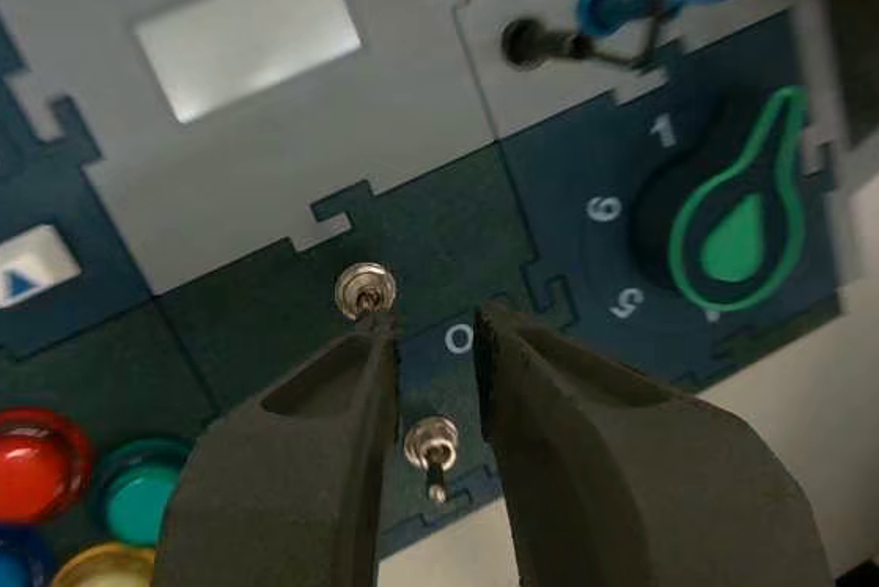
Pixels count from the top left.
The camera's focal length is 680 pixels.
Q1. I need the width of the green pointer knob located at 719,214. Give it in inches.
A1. 1.7 in.

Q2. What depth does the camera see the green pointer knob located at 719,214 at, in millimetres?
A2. 185 mm.

